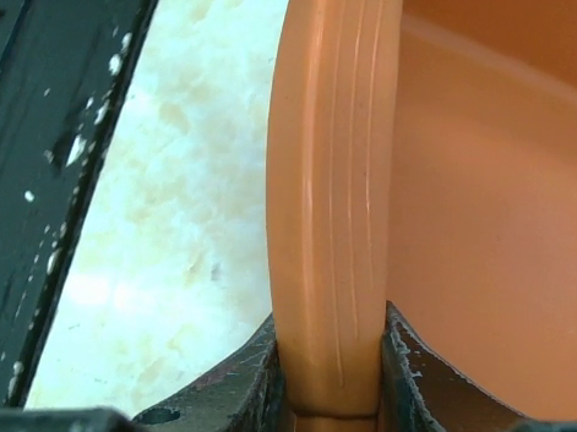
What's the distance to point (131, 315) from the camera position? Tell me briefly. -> That's 30.2 centimeters.
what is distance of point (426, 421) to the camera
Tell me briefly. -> Point (426, 421) sits about 7.0 centimeters away.
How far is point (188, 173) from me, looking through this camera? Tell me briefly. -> That's 33.0 centimeters.
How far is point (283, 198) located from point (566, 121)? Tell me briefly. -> Around 27.5 centimeters, point to point.
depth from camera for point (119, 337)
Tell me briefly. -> It's roughly 29.8 centimeters from the lens.
